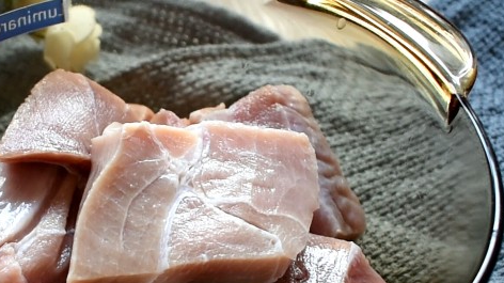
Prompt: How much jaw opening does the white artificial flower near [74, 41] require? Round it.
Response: around 0.03m

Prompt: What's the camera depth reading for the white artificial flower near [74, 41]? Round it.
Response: around 0.56m

